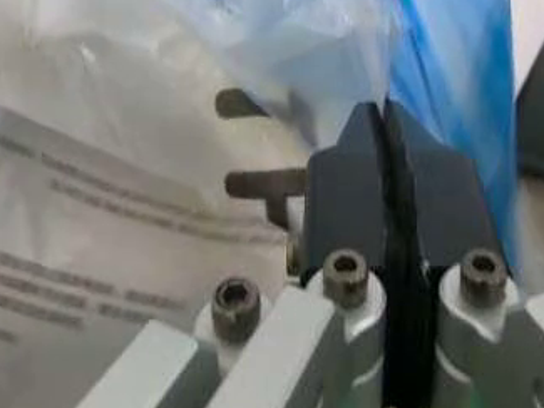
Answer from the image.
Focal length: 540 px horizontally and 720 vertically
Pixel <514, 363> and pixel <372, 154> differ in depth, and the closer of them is pixel <514, 363>.
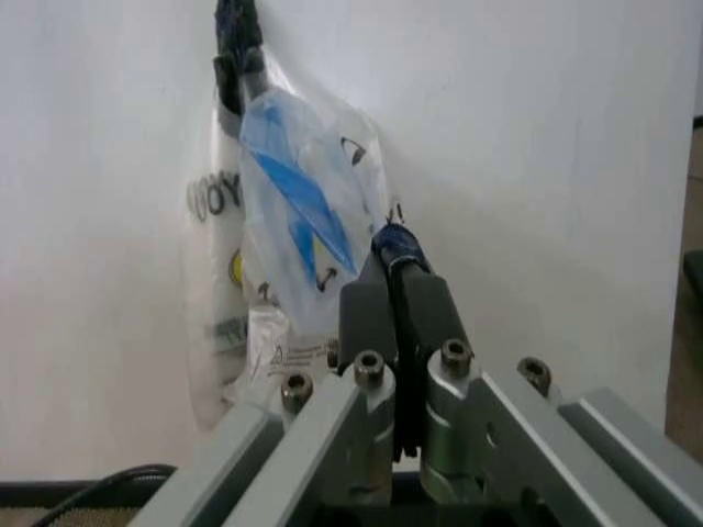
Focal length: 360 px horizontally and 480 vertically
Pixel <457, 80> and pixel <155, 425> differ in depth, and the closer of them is pixel <457, 80>.
